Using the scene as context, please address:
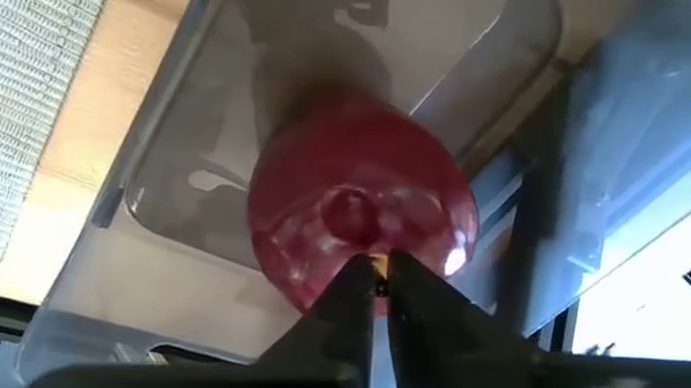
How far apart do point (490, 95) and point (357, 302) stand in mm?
147

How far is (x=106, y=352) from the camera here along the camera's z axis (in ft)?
0.853

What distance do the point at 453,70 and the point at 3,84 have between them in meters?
0.176

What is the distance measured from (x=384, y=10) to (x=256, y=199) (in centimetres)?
8.7

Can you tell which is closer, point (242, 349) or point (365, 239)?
point (365, 239)

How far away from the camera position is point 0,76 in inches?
6.27

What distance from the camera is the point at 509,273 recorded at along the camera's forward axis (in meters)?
0.170

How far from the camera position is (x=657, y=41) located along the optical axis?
168 millimetres

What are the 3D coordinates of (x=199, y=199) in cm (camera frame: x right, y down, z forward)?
(-6.9, 0.3, 20.6)

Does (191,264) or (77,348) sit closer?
(191,264)

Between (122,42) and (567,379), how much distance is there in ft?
0.569

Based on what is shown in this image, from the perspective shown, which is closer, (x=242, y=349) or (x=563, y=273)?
(x=563, y=273)

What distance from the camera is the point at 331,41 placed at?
0.168m

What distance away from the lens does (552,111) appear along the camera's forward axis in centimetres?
19.0

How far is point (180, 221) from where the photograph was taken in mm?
212

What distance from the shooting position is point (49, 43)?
15.5 centimetres

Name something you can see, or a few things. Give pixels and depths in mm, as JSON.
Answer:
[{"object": "grey tray", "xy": [185, 127], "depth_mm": 182}, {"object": "red apple", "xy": [356, 208], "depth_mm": 119}]

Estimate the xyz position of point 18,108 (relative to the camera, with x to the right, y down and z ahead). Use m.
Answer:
(-0.129, -0.034, 0.168)
